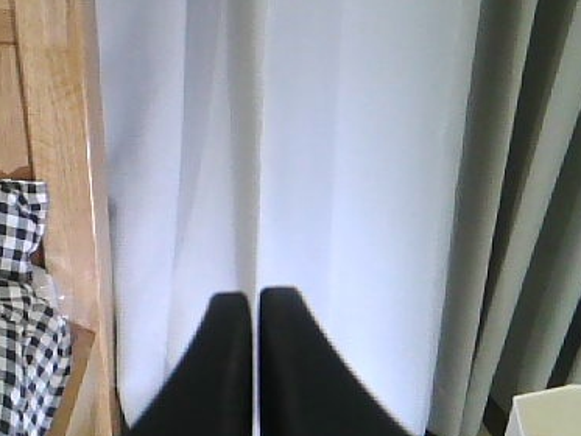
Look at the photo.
pixel x=221, y=11 range from camera - 808 mm.
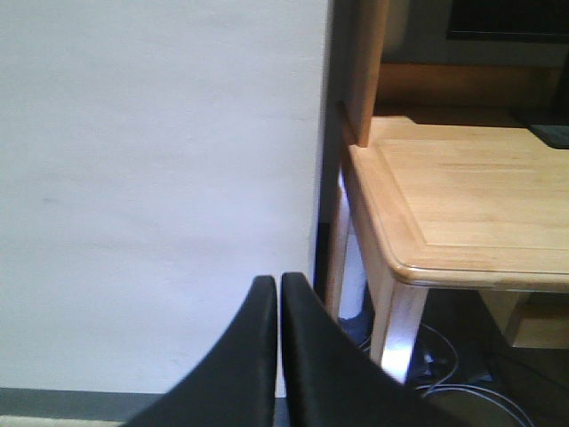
pixel x=139, y=306 range from camera - 868 mm.
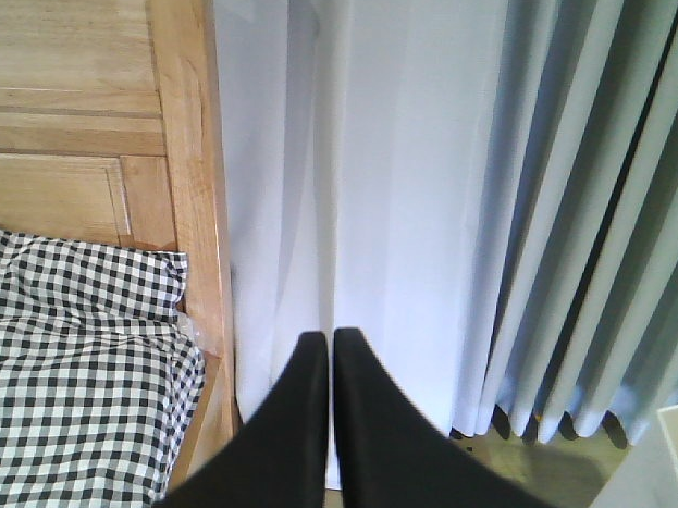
pixel x=31, y=236 range from camera - 766 mm.
